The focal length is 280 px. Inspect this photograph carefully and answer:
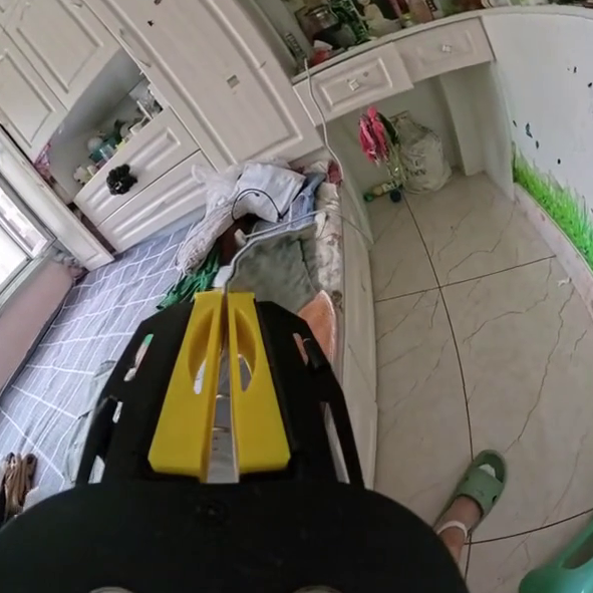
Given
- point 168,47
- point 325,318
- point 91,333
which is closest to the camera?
point 325,318

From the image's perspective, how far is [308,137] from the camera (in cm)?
147.2

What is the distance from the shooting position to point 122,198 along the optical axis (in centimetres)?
186.0

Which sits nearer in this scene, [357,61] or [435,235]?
[357,61]

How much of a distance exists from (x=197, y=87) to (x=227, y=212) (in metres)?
0.794

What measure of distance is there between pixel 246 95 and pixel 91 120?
1.777 metres

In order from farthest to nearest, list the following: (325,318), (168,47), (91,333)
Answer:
(91,333) > (168,47) > (325,318)

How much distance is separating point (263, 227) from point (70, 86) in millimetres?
1762

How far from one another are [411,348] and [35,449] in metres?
2.010

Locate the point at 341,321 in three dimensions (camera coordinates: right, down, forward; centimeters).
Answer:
(13.7, 7.5, 86.0)

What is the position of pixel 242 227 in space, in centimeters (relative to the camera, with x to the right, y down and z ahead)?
(-26.9, -35.4, 140.7)

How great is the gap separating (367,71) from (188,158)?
46.59 inches

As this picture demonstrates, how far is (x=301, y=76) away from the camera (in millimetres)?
1246

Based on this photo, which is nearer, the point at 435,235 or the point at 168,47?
the point at 168,47

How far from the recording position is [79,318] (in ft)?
6.195

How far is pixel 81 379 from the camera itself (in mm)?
1190

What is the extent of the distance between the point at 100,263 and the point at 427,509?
307.4cm

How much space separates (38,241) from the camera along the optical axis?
2.048 meters

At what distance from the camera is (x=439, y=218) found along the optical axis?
76.92 inches

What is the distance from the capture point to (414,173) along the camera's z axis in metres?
2.086

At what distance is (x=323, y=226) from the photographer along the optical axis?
3.875 feet

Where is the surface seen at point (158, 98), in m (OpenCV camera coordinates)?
(-0.807, -1.269, 1.395)

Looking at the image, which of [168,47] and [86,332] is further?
[86,332]
